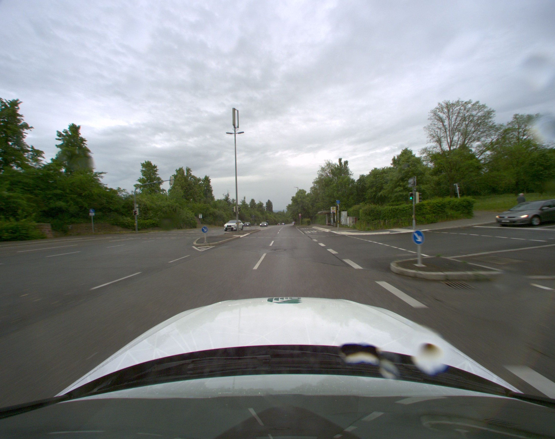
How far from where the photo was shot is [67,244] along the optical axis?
14458mm

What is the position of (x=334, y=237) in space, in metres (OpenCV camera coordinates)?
(4.41, 1.54, 17.28)

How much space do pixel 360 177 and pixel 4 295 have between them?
36.4 m

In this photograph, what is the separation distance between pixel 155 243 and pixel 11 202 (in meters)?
13.2

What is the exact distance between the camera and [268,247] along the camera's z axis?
11390mm

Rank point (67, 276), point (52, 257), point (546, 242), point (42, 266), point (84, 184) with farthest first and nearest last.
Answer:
1. point (84, 184)
2. point (52, 257)
3. point (546, 242)
4. point (42, 266)
5. point (67, 276)

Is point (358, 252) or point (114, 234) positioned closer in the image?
point (358, 252)

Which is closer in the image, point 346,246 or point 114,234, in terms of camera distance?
point 346,246

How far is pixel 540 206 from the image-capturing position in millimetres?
12716

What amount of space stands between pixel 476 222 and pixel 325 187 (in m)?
22.3

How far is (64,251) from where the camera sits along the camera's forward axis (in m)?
11.0

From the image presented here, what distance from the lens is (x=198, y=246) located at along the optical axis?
12496 mm

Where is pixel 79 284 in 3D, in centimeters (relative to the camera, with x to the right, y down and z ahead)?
(-499, 161, 514)

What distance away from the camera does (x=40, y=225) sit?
58.3 ft

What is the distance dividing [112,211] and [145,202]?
4479 mm

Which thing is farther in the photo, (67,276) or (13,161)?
(13,161)

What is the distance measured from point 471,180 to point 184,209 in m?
44.4

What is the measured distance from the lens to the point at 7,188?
16.2 meters

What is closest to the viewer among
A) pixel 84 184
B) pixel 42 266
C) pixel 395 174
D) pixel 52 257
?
pixel 42 266

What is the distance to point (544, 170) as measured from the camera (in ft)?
77.6

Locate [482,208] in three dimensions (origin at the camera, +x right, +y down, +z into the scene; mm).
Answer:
(20965, -1015, 21694)

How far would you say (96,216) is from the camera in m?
24.9

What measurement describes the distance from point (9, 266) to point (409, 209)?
2417cm
